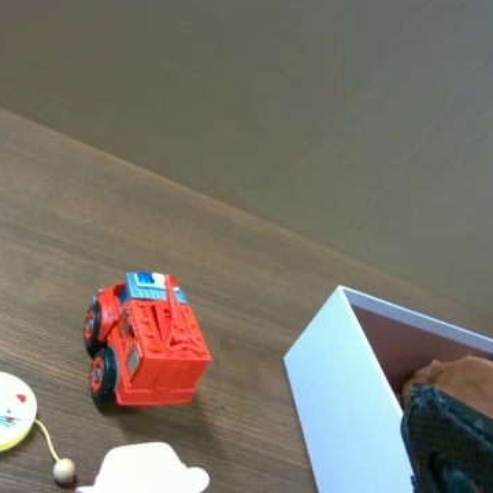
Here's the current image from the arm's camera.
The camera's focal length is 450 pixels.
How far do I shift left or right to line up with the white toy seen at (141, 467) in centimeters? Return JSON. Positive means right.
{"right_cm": -2.5}
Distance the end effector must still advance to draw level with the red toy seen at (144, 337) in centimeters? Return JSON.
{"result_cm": 13.9}
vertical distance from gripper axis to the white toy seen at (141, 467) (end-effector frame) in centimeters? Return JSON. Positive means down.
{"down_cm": 12.3}
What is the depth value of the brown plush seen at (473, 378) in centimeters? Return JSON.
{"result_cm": 35.6}
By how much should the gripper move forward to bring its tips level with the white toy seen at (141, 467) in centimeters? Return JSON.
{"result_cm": 7.9}
